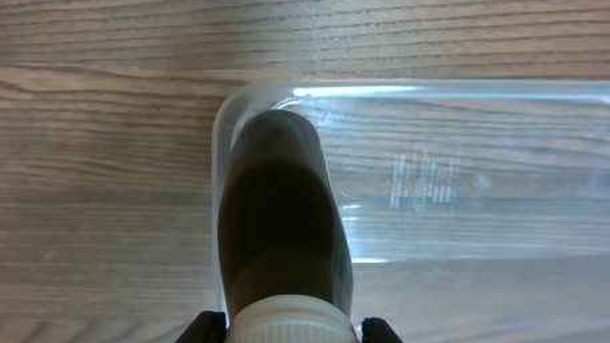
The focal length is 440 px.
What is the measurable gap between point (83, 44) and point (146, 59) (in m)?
0.034

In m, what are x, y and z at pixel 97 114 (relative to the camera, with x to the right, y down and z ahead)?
(-0.118, -0.032, 0.244)

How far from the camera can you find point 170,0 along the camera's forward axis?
9.16 inches

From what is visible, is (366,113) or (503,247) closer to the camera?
(366,113)

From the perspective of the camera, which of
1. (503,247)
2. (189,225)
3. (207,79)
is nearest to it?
(207,79)

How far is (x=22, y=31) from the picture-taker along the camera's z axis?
0.227 metres

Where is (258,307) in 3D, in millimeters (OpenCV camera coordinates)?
(-9, 26, 81)

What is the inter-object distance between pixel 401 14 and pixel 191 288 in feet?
0.693

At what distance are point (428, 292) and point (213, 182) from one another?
0.540 ft

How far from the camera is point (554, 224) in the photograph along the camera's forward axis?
0.978 ft

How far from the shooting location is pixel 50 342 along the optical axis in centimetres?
27.8

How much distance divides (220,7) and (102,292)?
191 millimetres

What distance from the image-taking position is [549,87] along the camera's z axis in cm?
27.1

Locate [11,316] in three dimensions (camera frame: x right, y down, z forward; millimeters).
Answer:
(-190, 94, 270)

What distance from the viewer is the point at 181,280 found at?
0.277 m

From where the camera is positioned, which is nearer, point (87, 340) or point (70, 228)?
point (70, 228)

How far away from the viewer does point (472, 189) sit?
0.930ft

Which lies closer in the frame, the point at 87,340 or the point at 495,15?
the point at 495,15

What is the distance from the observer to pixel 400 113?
26.4cm

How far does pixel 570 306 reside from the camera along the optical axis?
319 millimetres

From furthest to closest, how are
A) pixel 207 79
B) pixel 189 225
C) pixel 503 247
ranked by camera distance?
pixel 503 247 → pixel 189 225 → pixel 207 79

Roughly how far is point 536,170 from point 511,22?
0.096m

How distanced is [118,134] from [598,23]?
290 mm
